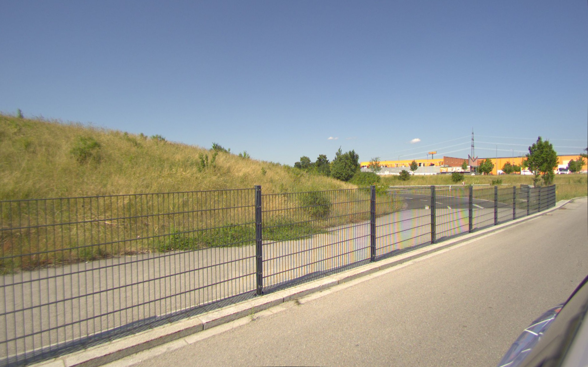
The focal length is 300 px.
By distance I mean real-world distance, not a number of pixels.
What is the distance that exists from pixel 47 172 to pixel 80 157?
2.40 m

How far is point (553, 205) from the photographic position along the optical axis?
691 inches

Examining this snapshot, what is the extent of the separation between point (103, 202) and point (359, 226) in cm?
925

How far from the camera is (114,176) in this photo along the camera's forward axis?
42.9ft

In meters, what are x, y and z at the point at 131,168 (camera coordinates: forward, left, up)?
(15.26, 7.98, 0.54)

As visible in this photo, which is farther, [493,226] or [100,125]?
[100,125]

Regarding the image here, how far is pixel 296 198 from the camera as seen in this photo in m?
16.1

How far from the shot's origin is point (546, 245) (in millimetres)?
7221

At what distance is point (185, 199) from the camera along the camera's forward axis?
12401mm

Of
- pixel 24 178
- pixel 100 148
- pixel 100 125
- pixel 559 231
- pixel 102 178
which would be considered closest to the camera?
pixel 559 231

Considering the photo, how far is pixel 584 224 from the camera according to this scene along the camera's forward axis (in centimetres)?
1099

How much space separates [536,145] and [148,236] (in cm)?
3656

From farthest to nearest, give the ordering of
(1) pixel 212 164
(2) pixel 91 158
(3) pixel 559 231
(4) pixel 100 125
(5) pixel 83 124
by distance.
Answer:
(4) pixel 100 125, (5) pixel 83 124, (1) pixel 212 164, (2) pixel 91 158, (3) pixel 559 231

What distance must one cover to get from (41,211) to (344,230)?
31.9 feet

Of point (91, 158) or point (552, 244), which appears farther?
point (91, 158)

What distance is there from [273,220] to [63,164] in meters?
9.05

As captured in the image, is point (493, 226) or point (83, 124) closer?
point (493, 226)

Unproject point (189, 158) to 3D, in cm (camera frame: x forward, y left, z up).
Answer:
(1926, 636, 129)

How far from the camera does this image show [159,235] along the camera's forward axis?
30.0ft

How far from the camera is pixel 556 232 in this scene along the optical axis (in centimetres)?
898

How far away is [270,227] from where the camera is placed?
32.8ft

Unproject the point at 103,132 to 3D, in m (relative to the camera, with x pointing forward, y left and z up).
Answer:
(23.60, 14.51, 3.52)

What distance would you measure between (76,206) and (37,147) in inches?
273
